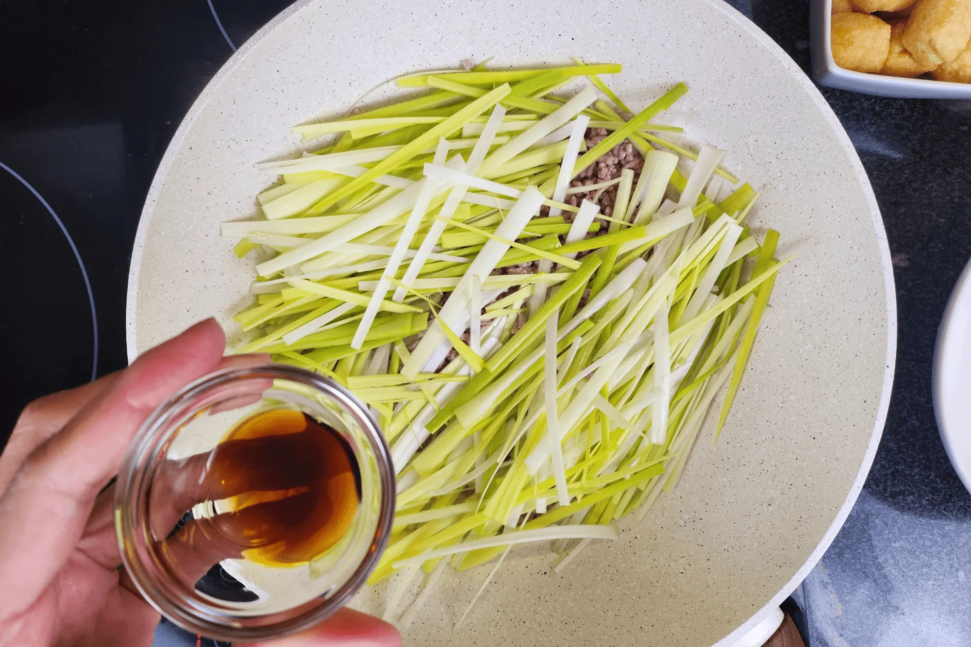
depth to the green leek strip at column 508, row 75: 30 centimeters
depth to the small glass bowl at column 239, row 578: 25 centimeters
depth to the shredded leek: 31 centimeters
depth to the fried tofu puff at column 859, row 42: 31 centimeters
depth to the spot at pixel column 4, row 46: 34 centimeters
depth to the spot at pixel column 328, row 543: 25 centimeters
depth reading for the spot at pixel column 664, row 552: 32 centimeters
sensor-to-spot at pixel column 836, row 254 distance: 30 centimeters
